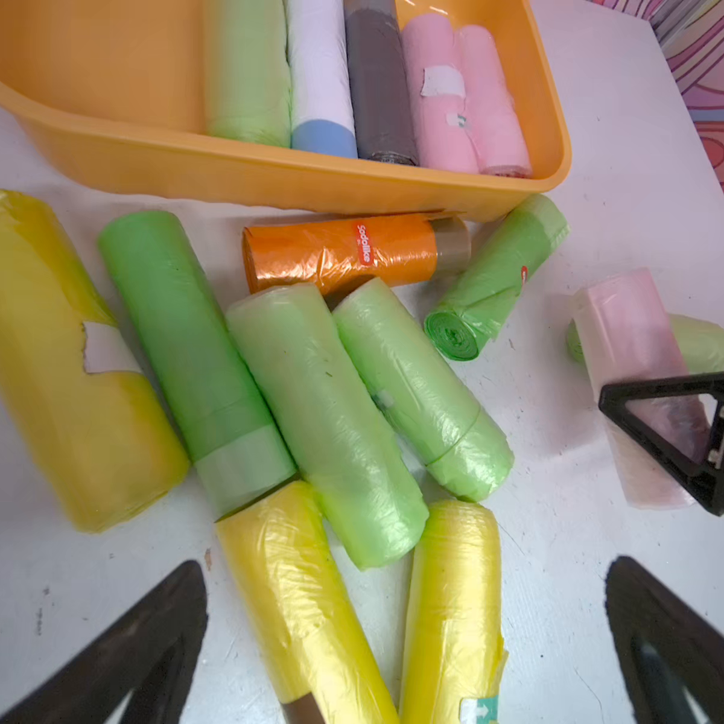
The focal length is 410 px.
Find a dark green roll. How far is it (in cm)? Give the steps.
Position in the image: (466, 320)
Edge pixels: (474, 259), (519, 295)
Size in pixels = √((519 - 474)² + (295 - 259)²) = 58 px
Physical size ≈ 3.9 cm
Distance = focal length · physical size / size in pixels = 410 · 3.9 / 58 = 27.6 cm
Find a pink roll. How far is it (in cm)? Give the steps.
Position in the image: (445, 149)
Edge pixels: (411, 100), (464, 91)
Size in pixels = √((464 - 411)² + (100 - 91)²) = 54 px
Physical size ≈ 4.0 cm
Distance = focal length · physical size / size in pixels = 410 · 4.0 / 54 = 30.4 cm
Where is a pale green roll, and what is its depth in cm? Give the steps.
Position in the image: (421, 396)
Edge pixels: (345, 298), (494, 489)
Size in pixels = √((494 - 345)² + (489 - 298)²) = 242 px
Physical size ≈ 13.3 cm
Distance = focal length · physical size / size in pixels = 410 · 13.3 / 242 = 22.5 cm
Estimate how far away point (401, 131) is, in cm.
28.2
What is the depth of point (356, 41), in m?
0.29
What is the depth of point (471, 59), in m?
0.33
